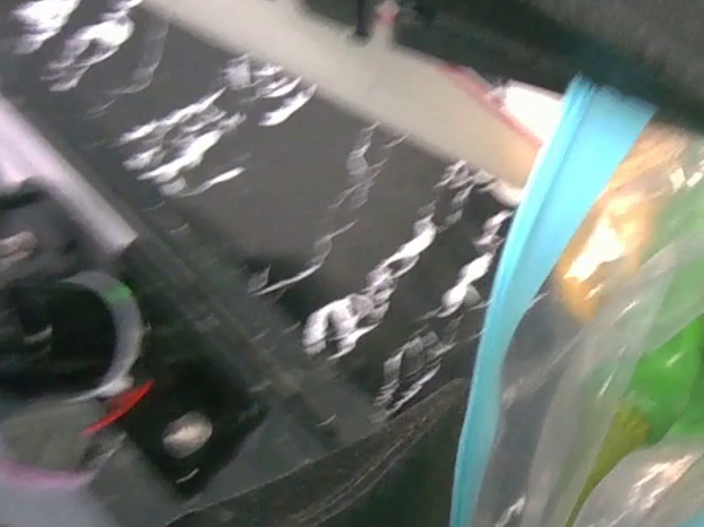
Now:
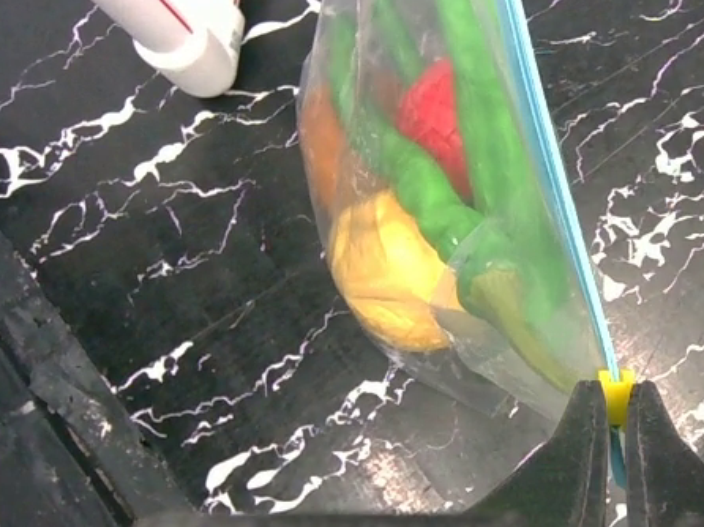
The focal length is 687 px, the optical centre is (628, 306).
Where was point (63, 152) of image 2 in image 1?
[383, 292]
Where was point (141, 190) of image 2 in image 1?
[462, 314]
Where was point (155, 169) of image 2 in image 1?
[469, 289]
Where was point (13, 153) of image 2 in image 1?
[342, 305]
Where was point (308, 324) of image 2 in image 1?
hidden
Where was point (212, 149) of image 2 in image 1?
hidden
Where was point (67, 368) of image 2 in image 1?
hidden
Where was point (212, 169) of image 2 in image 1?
hidden
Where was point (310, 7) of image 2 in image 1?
hidden
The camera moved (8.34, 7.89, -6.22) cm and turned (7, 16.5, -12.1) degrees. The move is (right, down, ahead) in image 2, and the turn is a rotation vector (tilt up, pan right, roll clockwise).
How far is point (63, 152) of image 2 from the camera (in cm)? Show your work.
In image 1: (383, 292)
Lens distortion: too large to triangulate
Estimated depth ≈ 36.3 cm
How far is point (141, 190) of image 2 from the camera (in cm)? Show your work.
In image 1: (462, 314)
Lens distortion: small
Corrected for the turn = (462, 314) rotated by (-7, -16.5, 12.1) degrees = (222, 342)
Shift in y = 342 − 190 = 152 px
Pixels from centre = 342 − 306 = 36 px
Depth = (focal length × move down − pixels from centre × move ahead) / shift = (687 × 7.89 − 36 × (-6.22)) / 152 = (5420.43 − (-223.92)) / 152 = 5644.35 / 152 = 37.1 cm
